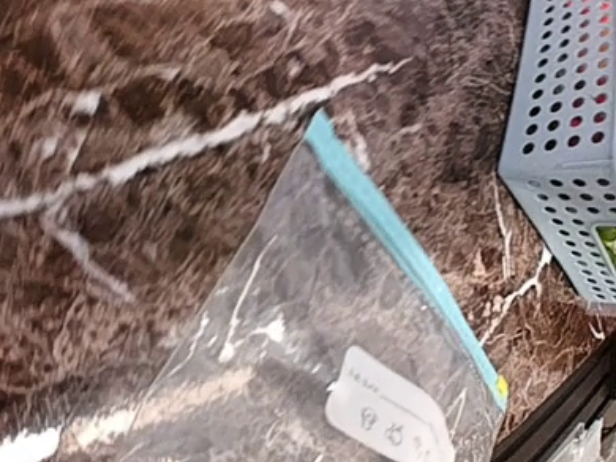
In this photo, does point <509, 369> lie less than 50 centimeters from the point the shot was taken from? Yes
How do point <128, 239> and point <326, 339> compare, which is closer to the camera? Point <128, 239>
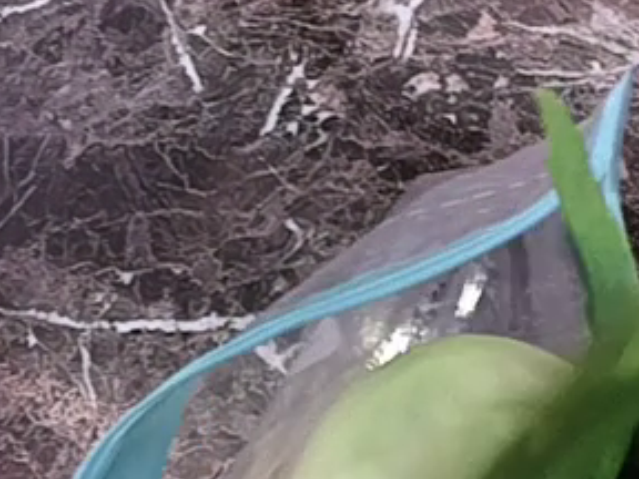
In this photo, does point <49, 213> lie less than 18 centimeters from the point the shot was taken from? No
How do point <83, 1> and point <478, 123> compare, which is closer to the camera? Point <478, 123>
